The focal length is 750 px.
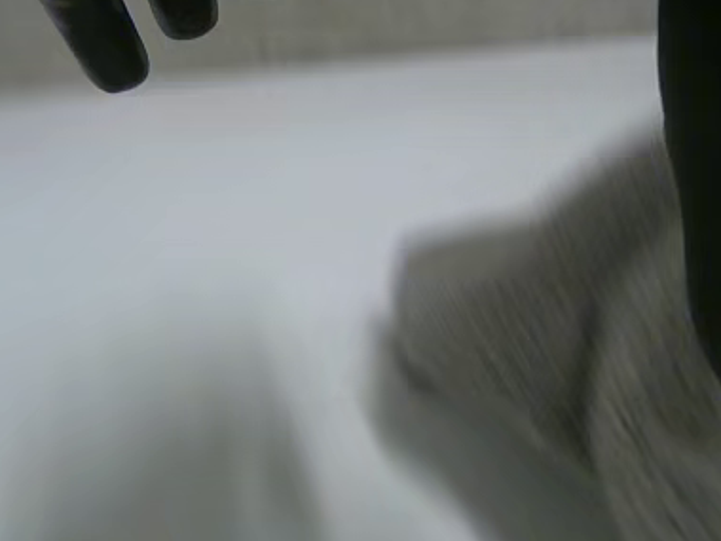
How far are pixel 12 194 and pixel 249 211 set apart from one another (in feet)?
0.520

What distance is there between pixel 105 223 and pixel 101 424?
0.176 meters

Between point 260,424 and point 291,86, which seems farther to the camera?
point 291,86

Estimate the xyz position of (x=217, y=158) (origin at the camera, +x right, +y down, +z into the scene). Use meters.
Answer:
(-0.101, -0.080, 0.534)

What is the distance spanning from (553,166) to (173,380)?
31.0 centimetres

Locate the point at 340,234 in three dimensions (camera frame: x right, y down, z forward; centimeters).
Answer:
(-1.1, -2.1, 43.6)

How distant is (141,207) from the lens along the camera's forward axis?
0.469m

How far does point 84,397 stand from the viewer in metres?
0.321

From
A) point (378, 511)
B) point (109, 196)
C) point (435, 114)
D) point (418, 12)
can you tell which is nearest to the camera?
point (378, 511)

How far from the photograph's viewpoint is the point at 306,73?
0.713 metres

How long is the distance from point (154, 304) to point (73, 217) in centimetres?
12.0

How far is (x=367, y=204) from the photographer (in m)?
0.468

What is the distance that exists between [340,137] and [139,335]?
0.259 metres

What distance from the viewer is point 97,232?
44.3 cm

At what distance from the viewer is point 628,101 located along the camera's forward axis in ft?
2.112

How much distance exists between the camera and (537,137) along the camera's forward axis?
560mm

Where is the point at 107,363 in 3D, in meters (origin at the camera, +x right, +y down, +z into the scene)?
(-0.112, 0.041, 0.340)

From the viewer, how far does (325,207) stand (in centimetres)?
46.3

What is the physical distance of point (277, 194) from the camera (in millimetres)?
480

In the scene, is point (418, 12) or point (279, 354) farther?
point (418, 12)

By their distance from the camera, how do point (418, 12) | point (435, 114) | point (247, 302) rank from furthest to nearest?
point (418, 12) → point (435, 114) → point (247, 302)

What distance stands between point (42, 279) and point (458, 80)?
423 millimetres
